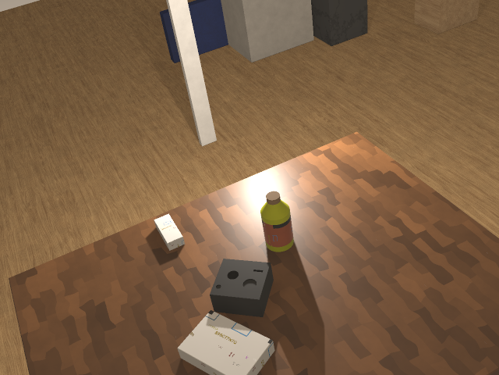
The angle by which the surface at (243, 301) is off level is 88 degrees.
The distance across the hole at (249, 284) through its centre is 3 centimeters.
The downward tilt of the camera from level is 38 degrees.
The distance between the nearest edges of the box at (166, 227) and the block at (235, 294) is 15 centimeters.
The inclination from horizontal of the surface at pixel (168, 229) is 0 degrees.
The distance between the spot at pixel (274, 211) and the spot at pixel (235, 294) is 20 centimeters.
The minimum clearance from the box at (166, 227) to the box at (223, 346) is 24 centimeters.
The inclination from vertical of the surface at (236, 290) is 90 degrees.
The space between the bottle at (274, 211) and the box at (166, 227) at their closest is 19 centimeters.
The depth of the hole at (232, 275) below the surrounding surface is 2 centimeters.
